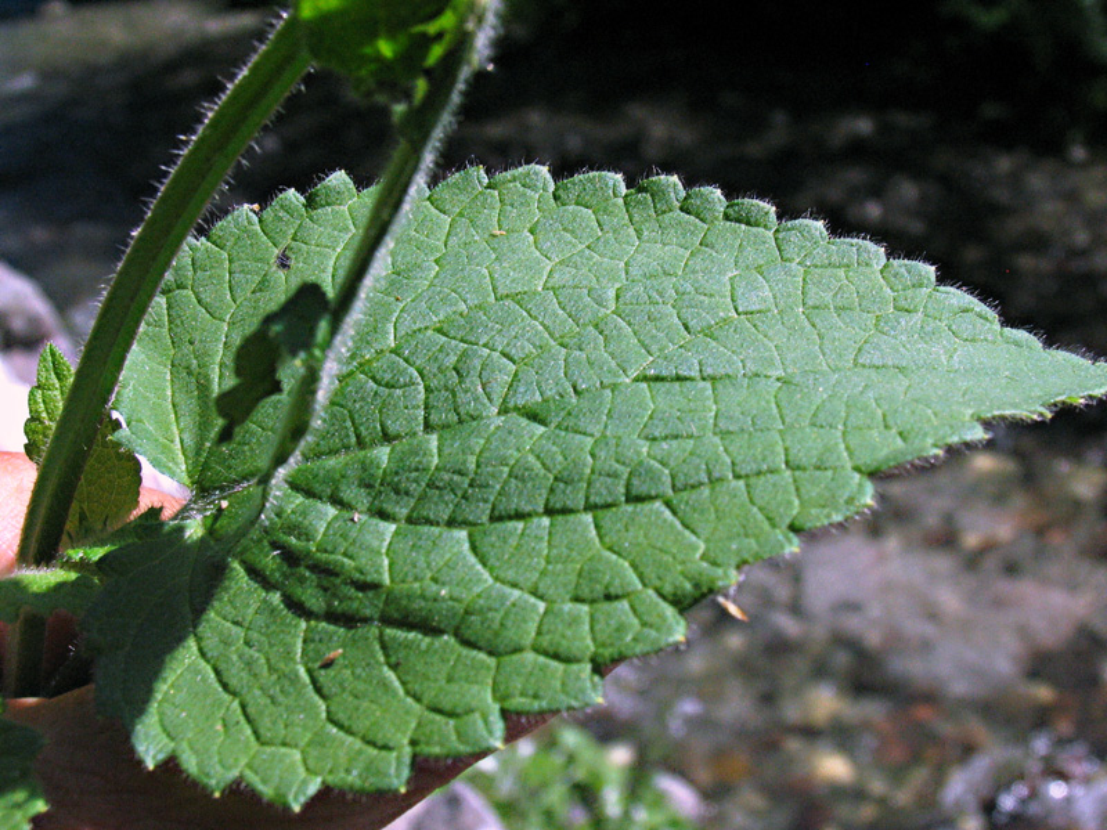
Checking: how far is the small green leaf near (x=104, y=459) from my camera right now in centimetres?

17.6 cm

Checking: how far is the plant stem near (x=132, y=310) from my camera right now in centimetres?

14.8 cm

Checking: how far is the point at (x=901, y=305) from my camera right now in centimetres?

16.3 cm

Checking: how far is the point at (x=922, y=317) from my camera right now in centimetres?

16.2 cm

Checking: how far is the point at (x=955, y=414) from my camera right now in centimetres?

14.9 cm

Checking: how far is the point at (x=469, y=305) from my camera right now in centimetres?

17.0 cm

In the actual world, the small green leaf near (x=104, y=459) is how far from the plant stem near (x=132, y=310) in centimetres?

3.3 cm

